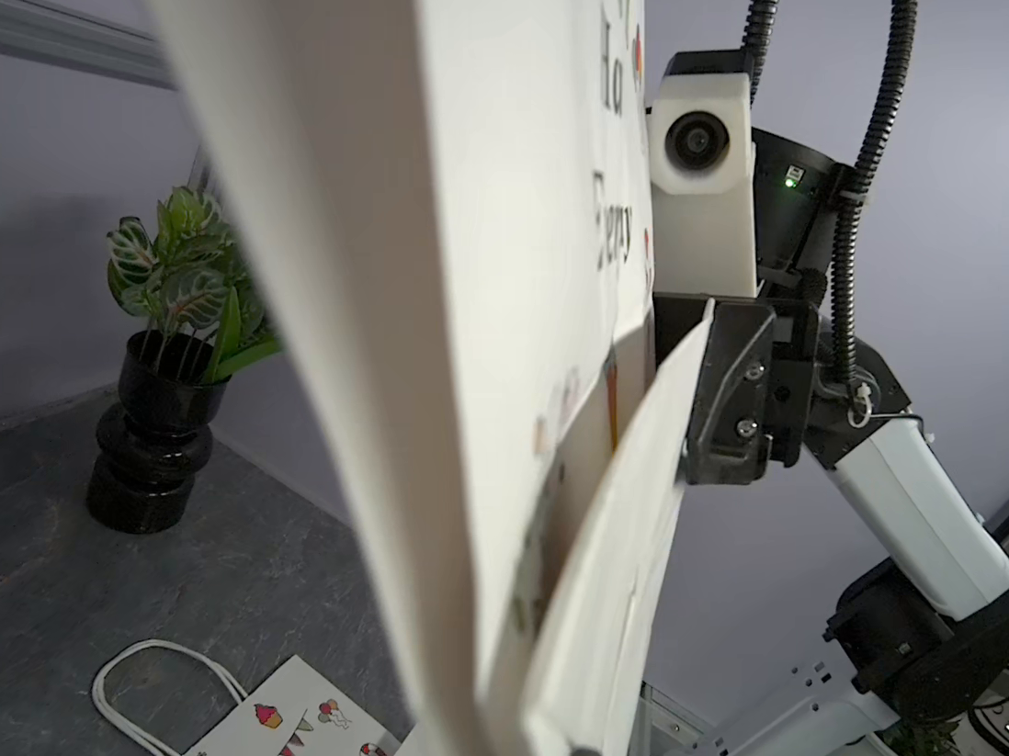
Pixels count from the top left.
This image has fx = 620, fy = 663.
- the black vase length estimate: 196 millimetres
- the black vase camera depth: 600 millimetres
